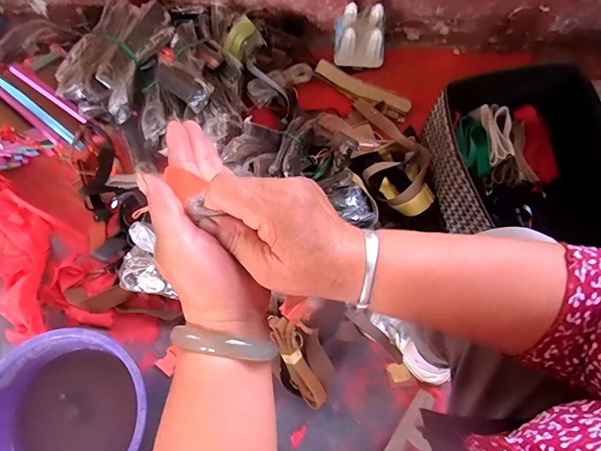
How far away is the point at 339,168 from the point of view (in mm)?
822

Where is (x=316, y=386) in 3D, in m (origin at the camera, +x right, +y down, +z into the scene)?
(0.029, 0.299, 0.695)

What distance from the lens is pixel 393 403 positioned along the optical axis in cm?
74.4

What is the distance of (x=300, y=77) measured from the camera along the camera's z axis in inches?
39.47

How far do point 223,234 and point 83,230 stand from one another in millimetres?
752

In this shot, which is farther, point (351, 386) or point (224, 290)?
point (351, 386)

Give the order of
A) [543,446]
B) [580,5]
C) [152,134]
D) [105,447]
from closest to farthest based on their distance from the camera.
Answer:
[543,446] → [105,447] → [152,134] → [580,5]

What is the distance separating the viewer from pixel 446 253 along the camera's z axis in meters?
0.277

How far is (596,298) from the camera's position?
10.24 inches

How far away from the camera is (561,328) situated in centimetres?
26.7

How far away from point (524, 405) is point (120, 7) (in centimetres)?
105.7

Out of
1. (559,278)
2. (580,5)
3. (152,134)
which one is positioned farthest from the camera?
(580,5)

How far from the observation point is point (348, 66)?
1.016 m

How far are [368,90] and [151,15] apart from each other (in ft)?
1.808

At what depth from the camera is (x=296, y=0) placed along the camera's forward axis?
99.3 centimetres

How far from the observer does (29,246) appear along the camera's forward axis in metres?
0.806

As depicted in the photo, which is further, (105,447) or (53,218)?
(53,218)

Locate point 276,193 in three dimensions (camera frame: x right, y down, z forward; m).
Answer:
(-0.015, -0.019, 0.239)

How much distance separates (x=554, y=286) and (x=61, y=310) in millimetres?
861

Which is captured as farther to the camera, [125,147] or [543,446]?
[125,147]

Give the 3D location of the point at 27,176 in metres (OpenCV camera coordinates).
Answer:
(-0.650, -0.114, 0.907)

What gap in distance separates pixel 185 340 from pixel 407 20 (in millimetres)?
1053

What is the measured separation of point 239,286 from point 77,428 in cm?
67.5
